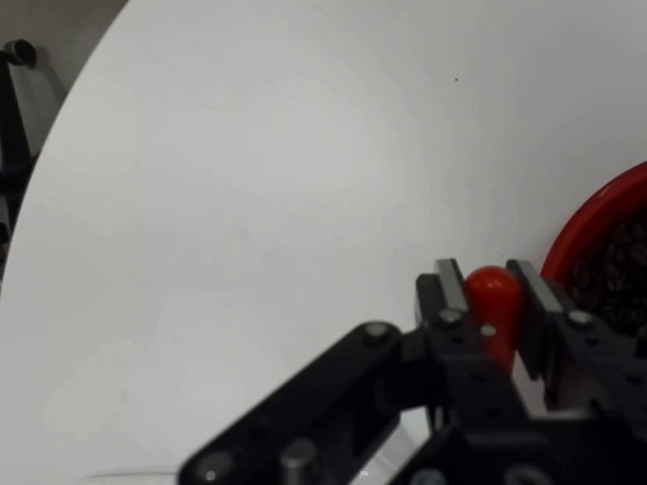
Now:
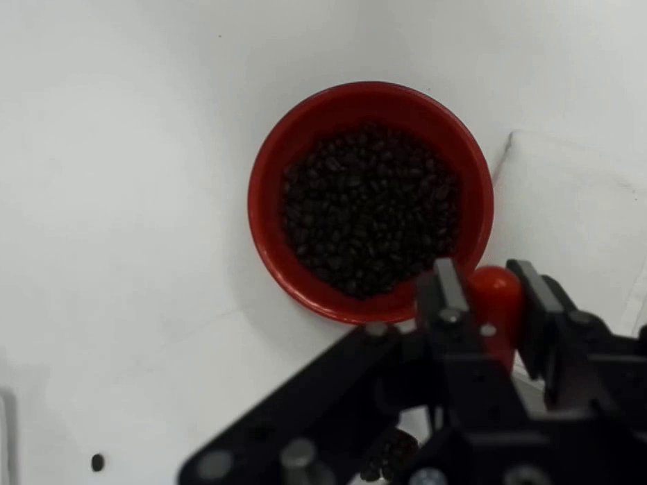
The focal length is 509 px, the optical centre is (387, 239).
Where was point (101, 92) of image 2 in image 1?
[319, 165]
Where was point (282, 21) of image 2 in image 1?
[542, 43]
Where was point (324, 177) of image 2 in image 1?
[628, 273]
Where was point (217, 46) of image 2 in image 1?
[454, 91]
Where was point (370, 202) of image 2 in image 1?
out of view
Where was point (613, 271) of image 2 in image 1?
out of view
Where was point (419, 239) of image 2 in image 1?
out of view
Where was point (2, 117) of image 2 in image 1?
[219, 203]
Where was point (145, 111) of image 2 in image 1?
[371, 184]
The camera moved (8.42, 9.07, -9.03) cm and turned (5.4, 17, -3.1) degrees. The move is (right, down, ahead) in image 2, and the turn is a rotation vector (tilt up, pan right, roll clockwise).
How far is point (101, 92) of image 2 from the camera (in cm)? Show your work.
In image 1: (319, 165)
Lens distortion: small
With the camera's turn undone = (319, 165) rotated by (-5.4, -17, 3.1) degrees = (159, 201)
Disparity in y = 201 − 92 = 109 px
Pixels from centre = 201 − 239 = -38 px
Depth = (focal length × move down − pixels from centre × move ahead) ÷ disparity = (509 × 9.07 − (-38) × (-9.03)) ÷ 109 = (4616.63 − 343.14) ÷ 109 = 4273.49 ÷ 109 = 39.2 cm
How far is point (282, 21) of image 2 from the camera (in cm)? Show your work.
In image 1: (542, 43)
Lens distortion: small
With the camera's turn undone = (542, 43) rotated by (-5.4, -17, 3.1) degrees = (392, 108)
Disparity in x = 392 − 282 = 110 px
Pixels from centre = 392 − 387 = 5 px
Depth = (focal length × move right − pixels from centre × move ahead) ÷ disparity = (509 × 8.42 − 5 × (-9.03)) ÷ 110 = (4285.78 − (-45.15)) ÷ 110 = 4330.93 ÷ 110 = 39.4 cm
